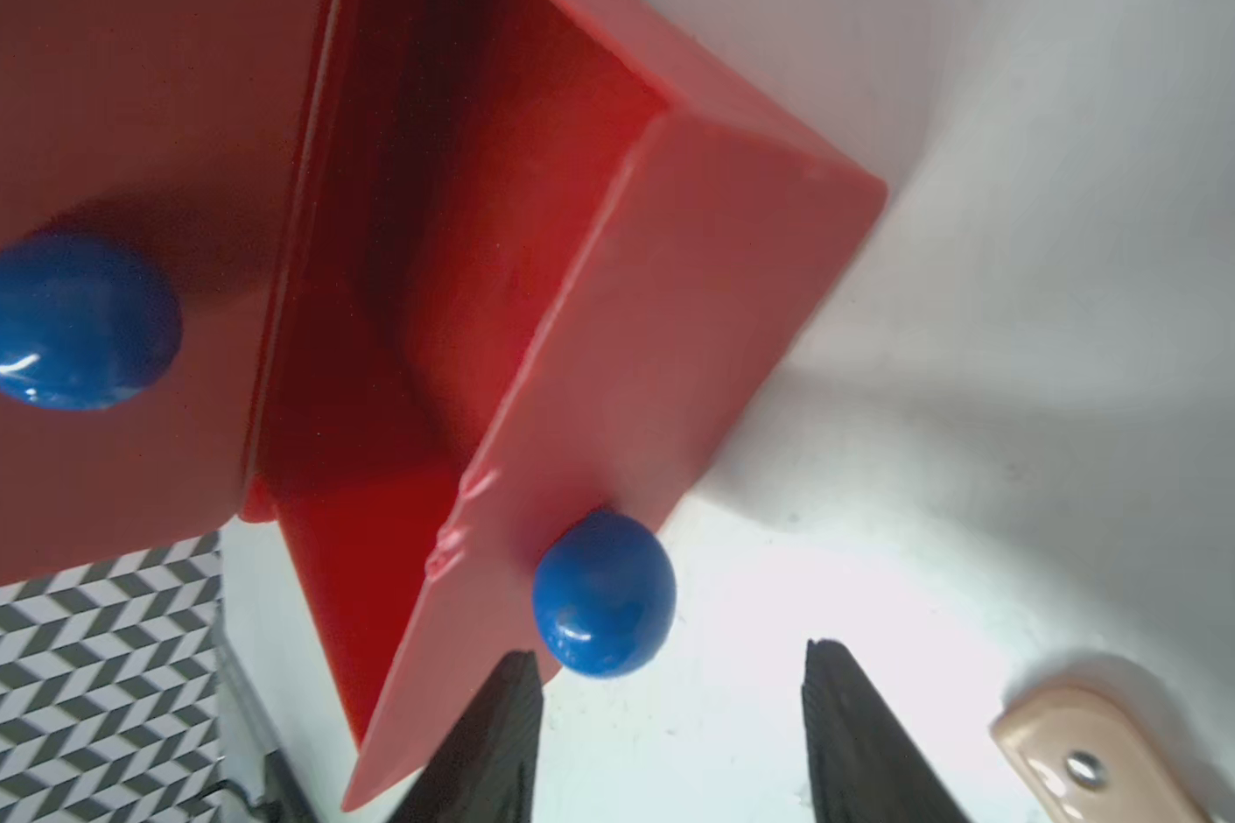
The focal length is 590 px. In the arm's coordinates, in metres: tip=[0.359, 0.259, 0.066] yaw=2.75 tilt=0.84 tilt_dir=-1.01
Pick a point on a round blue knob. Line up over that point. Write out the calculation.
Round blue knob: pixel (68, 316)
Spot straight below the gripper: (791, 567)
Error right in the image ≈ -0.082 m
Error up in the image ≈ 0.053 m
Image right, in the arm's axes = (cos(yaw), sin(yaw)) = (cos(2.75), sin(2.75)) = (-0.924, 0.382)
Image up, in the arm's axes = (-sin(yaw), cos(yaw)) = (-0.382, -0.924)
Move = error right × image right + error up × image up = -0.082 × (-0.924, 0.382) + 0.053 × (-0.382, -0.924) = (0.056, -0.080) m
Goal = tip + move = (0.359, 0.259) + (0.056, -0.080) = (0.415, 0.179) m
Distance to move = √(0.056² + (-0.080)²) = 0.098 m
Already lined up (within 0.02 m)? 0.098 ≥ 0.02, so no
